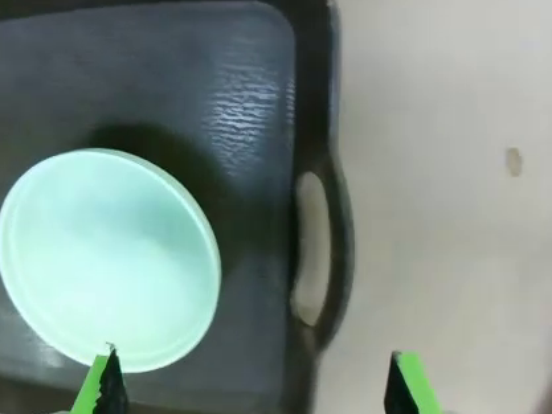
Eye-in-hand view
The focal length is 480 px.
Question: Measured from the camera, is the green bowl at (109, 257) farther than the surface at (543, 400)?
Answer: no

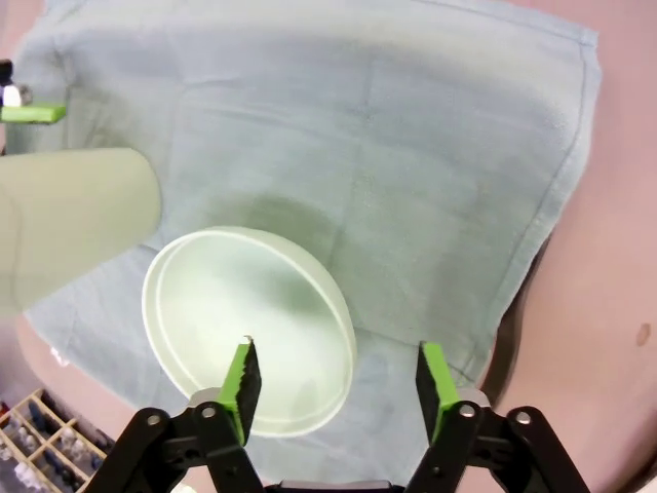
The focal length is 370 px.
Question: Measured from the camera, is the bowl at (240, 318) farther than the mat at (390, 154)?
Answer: yes

